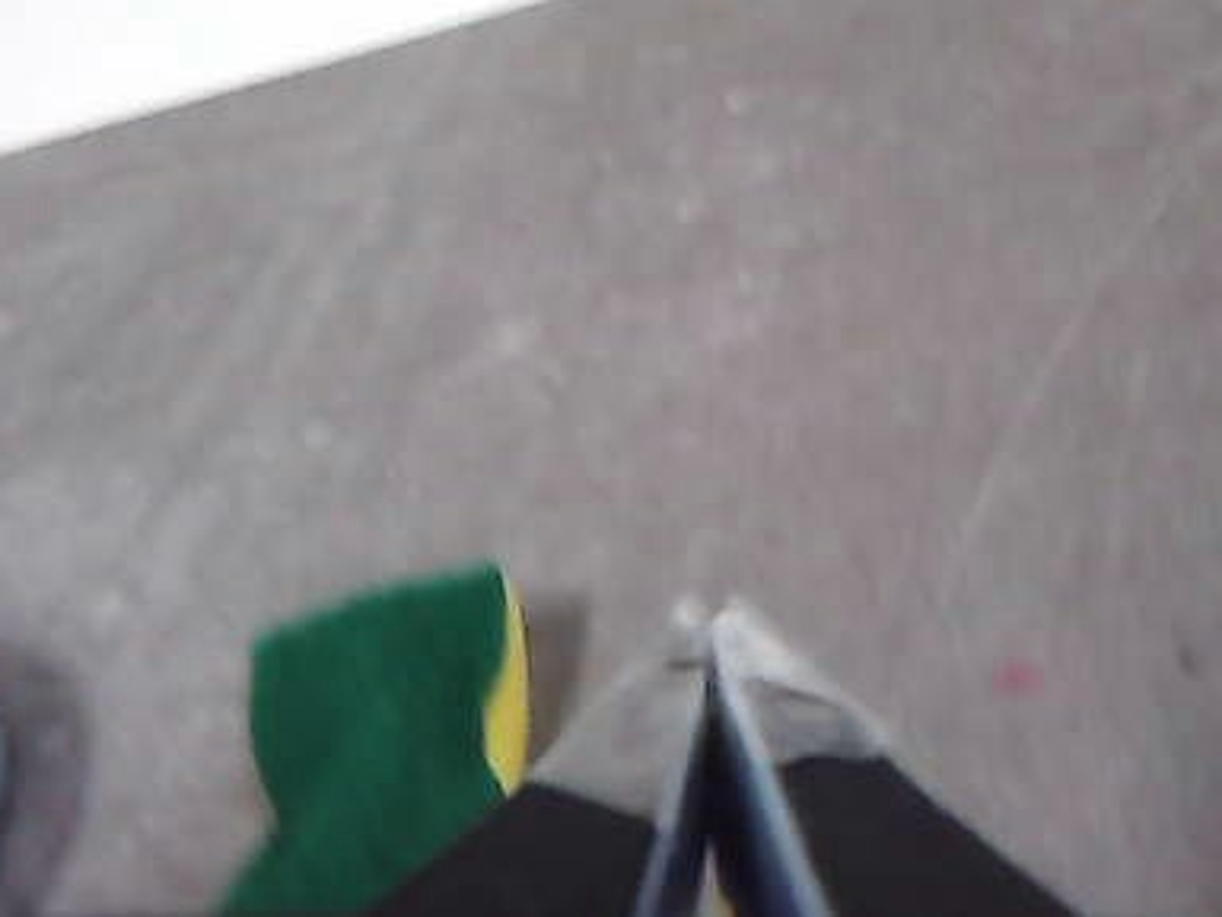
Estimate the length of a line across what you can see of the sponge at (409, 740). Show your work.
True span ≈ 6.3 cm
Endpoints: (252, 740), (526, 740)
Span in the image = 526 - 252 = 274 px
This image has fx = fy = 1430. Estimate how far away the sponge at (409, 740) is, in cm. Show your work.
Depth = focal length · true span / span in the image = 1430 · 6.3 / 274 = 32.9 cm
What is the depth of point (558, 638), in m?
0.38
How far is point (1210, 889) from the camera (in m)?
0.27
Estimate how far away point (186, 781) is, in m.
0.38
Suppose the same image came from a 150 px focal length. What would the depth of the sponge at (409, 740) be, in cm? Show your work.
Depth = focal length · true span / span in the image = 150 · 6.3 / 274 = 3.4 cm
